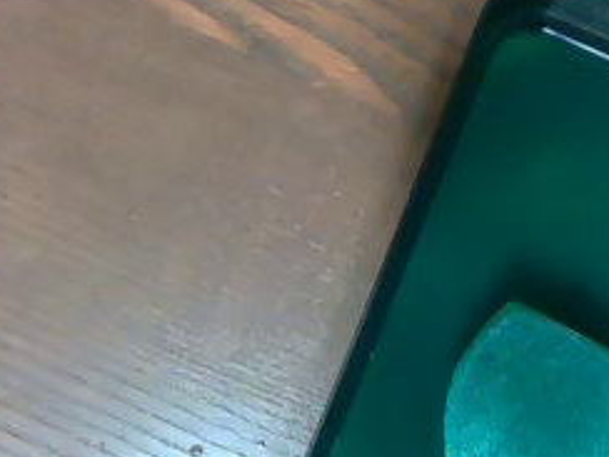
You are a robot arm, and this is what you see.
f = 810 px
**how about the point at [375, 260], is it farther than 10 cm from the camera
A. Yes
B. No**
A

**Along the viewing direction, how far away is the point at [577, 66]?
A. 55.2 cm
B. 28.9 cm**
B

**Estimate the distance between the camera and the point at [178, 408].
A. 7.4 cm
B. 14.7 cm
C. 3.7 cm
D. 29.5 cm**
D

